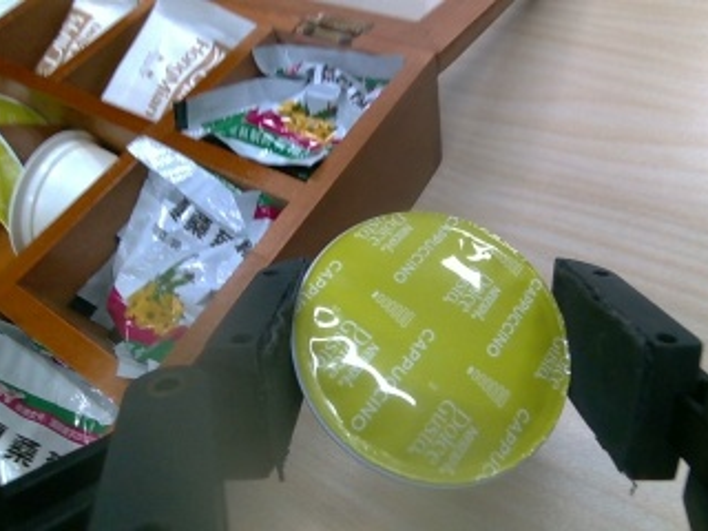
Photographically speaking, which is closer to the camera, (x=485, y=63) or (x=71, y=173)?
(x=71, y=173)

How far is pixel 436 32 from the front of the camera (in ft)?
0.54

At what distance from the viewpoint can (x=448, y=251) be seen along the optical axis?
9.2cm

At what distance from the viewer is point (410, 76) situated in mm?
149

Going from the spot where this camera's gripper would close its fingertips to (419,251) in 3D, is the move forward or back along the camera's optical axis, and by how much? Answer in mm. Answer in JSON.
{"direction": "back", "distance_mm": 20}

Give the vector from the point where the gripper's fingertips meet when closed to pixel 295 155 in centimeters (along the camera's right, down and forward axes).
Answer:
(-3.4, -3.9, 3.4)

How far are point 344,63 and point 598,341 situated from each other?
130 mm

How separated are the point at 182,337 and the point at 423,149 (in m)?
0.11

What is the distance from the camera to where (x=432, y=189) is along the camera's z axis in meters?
0.19

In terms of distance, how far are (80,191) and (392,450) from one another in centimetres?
13.8

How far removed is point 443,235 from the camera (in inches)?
3.67

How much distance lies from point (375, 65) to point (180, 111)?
2.58 inches

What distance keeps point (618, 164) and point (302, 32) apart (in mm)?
129

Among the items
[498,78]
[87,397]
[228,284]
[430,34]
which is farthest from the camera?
[498,78]

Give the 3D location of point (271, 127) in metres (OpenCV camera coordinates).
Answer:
(-0.026, -0.044, 0.155)

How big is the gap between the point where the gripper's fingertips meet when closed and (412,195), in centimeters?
7.9

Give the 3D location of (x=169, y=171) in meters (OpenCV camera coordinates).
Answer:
(-0.054, -0.028, 0.147)

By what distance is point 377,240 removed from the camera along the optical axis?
0.305ft

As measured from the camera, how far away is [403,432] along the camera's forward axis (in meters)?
0.08

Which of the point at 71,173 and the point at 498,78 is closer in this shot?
the point at 71,173

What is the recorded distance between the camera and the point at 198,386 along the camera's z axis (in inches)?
2.60

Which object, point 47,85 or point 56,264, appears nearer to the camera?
point 56,264

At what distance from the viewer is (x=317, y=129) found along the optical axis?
155 millimetres

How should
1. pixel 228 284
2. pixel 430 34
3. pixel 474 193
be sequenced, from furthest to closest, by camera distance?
pixel 474 193
pixel 430 34
pixel 228 284

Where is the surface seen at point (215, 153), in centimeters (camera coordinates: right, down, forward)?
(-4.1, -3.4, 14.8)

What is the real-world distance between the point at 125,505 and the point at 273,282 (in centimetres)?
4.7

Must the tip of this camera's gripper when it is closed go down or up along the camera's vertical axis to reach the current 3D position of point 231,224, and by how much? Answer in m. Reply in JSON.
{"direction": "up", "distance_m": 0.018}
